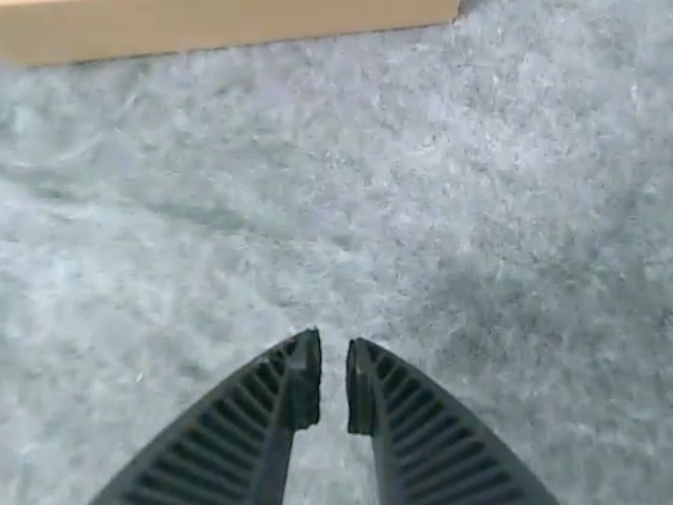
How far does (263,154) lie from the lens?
8.28 inches

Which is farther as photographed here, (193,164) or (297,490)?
(193,164)

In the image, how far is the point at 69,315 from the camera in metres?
0.20

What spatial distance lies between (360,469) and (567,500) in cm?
6.4

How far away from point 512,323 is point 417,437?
10.7cm

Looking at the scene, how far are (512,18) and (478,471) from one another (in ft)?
0.59

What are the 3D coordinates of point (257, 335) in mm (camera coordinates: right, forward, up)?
(-25, 197, -27)

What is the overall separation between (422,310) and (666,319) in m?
0.08

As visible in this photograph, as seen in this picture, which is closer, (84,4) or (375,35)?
(84,4)

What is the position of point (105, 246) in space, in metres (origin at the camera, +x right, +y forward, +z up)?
(-0.074, 0.205, 0.002)

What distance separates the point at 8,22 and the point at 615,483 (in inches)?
9.00

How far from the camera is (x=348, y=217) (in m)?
0.20

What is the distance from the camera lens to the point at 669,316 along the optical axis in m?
0.19

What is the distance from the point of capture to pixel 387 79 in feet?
0.70

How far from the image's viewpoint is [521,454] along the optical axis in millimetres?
186

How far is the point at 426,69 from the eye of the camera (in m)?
0.21

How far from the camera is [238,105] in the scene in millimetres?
215

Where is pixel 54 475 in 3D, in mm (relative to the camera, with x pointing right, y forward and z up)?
(-84, 192, -67)

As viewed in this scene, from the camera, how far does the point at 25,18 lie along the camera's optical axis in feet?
0.61

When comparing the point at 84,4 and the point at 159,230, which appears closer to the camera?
the point at 84,4

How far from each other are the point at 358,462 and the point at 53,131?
0.15 meters
